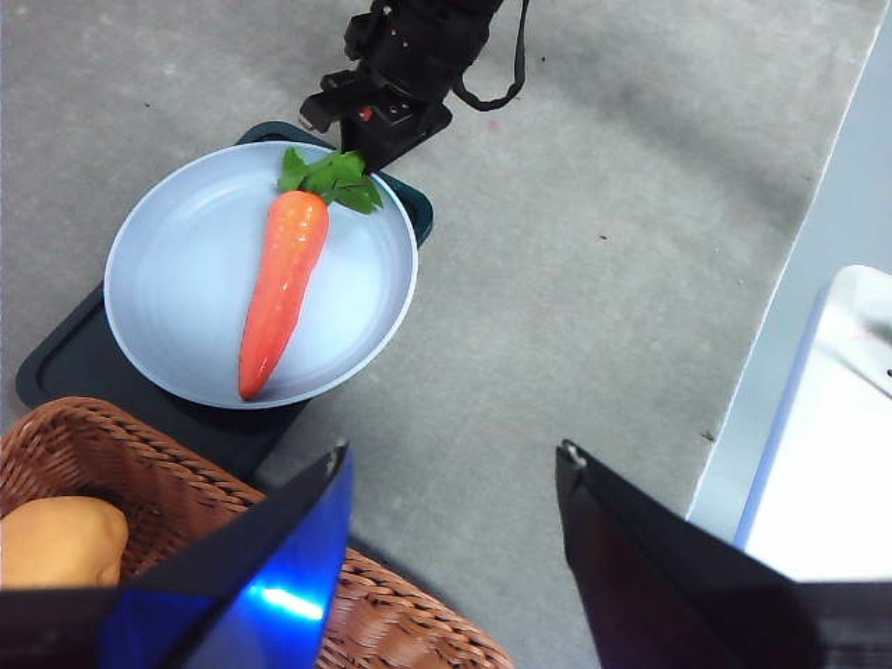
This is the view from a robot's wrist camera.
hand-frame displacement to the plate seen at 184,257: left: 19.0 centimeters, down: 3.3 centimeters, forward: 32.1 centimeters
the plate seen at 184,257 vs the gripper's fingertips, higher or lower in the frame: higher
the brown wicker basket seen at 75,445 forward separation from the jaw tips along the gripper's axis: 18.9 centimeters
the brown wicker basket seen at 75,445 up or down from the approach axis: down
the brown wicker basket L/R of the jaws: left
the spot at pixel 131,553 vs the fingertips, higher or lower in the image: lower
